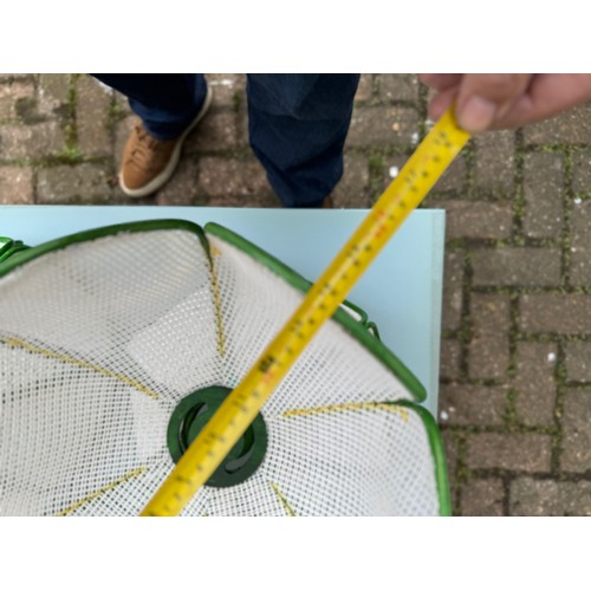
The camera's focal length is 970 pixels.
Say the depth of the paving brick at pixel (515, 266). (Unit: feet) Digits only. 6.9
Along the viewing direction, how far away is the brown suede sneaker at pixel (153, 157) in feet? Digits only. 6.8
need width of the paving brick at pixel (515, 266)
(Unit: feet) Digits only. 0.3
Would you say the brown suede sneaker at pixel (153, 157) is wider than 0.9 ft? nope
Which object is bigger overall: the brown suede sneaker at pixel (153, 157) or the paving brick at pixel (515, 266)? brown suede sneaker
